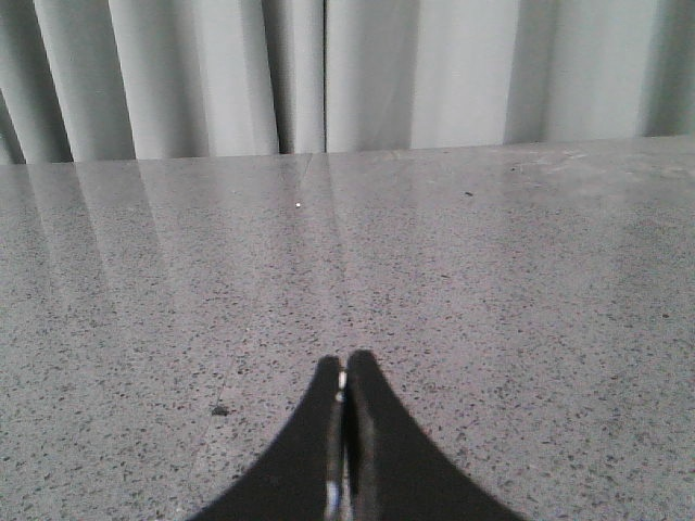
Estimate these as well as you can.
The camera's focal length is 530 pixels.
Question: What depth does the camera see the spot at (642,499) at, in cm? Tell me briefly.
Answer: The spot at (642,499) appears at a camera distance of 19.3 centimeters.

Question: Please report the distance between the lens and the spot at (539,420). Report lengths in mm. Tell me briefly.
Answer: The spot at (539,420) appears at a camera distance of 231 millimeters.

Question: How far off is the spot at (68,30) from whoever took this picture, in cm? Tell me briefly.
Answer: From the lens, the spot at (68,30) is about 65.8 centimeters away.

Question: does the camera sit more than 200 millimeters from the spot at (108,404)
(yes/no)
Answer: yes

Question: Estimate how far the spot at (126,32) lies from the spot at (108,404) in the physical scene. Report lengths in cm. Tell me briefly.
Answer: The distance from the spot at (108,404) to the spot at (126,32) is 52.4 centimeters.

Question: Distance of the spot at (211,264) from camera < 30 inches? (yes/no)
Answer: yes

